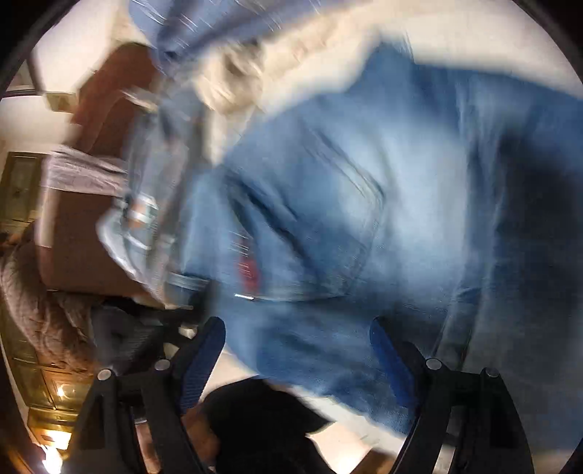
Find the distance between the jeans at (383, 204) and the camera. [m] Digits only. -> 0.119
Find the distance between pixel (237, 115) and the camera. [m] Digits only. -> 0.273
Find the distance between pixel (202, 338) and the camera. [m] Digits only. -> 0.088
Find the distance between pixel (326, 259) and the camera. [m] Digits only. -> 0.144
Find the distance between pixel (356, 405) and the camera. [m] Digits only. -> 0.116
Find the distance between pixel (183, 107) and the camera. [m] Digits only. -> 0.350
